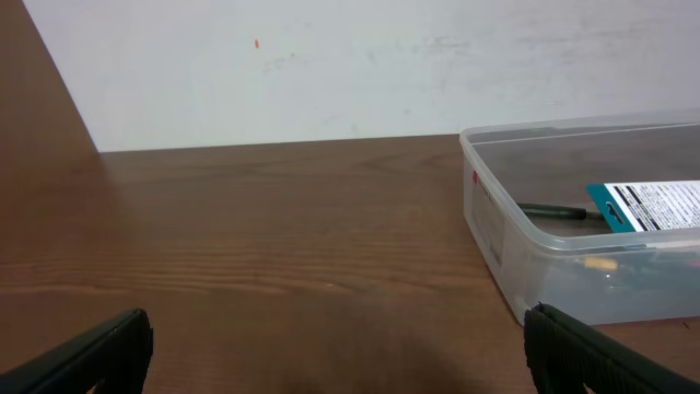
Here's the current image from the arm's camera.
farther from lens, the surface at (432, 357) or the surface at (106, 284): surface at (106, 284)
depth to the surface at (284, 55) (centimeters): 55
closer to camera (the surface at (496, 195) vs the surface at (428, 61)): surface at (496, 195)
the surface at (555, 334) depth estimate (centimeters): 8
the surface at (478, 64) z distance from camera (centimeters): 54
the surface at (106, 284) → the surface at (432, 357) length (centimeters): 33
